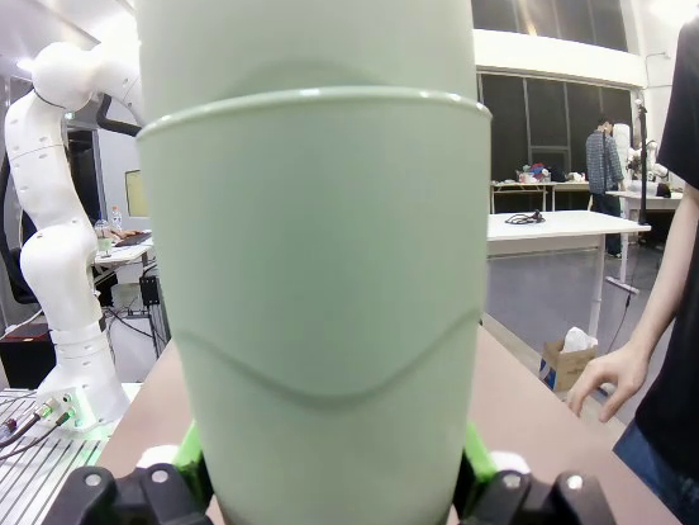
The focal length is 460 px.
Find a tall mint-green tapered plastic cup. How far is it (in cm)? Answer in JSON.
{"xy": [322, 231], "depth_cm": 6.6}
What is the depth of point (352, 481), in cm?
7.9
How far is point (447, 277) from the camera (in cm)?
7.3
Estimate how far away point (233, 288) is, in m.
0.072
